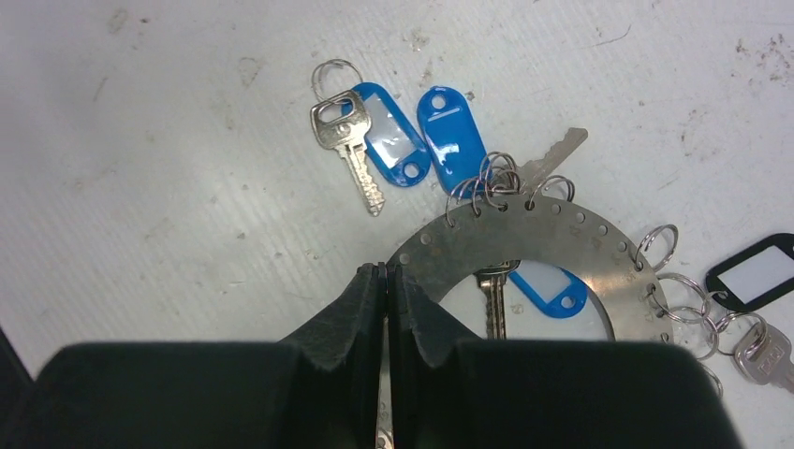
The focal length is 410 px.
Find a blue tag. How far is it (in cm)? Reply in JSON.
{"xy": [445, 117], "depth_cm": 17.3}
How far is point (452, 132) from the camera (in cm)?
17.3
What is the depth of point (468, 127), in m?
0.17
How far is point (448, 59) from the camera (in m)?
0.17
